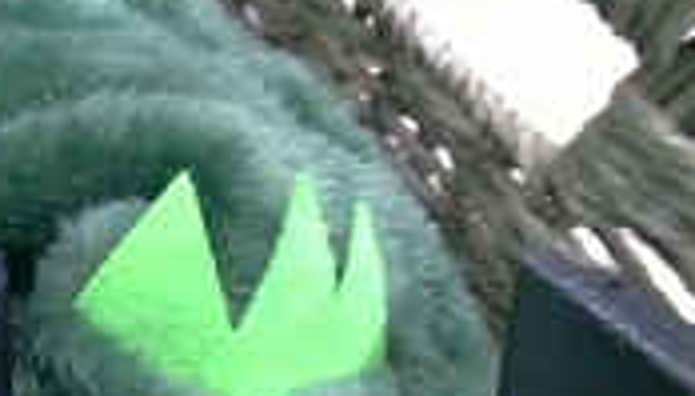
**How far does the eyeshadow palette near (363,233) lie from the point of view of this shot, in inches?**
Eyeshadow palette not visible

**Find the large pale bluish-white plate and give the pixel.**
Can't see any large pale bluish-white plate

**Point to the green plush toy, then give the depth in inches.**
(137,382), 4.0 inches

